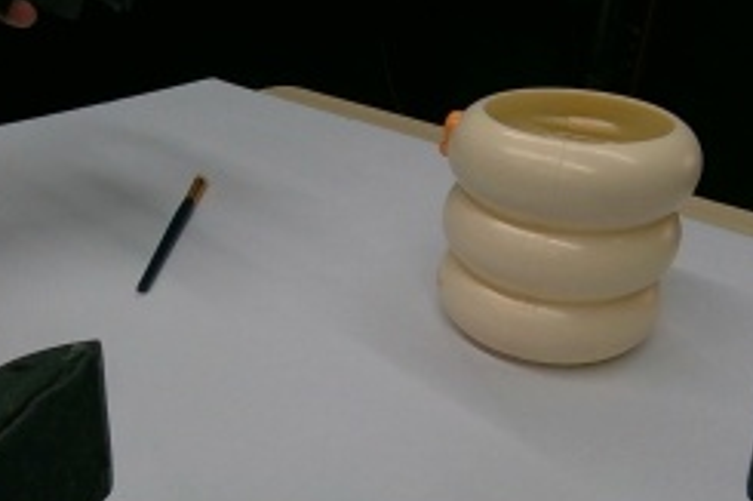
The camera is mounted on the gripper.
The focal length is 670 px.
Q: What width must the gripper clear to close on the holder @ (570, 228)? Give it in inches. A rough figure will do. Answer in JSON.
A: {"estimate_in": 4}
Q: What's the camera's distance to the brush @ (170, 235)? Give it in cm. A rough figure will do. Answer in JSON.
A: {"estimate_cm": 40}
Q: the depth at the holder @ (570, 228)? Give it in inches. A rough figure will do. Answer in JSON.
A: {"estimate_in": 10}
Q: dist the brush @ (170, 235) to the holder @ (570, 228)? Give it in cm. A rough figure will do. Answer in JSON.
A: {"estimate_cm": 24}
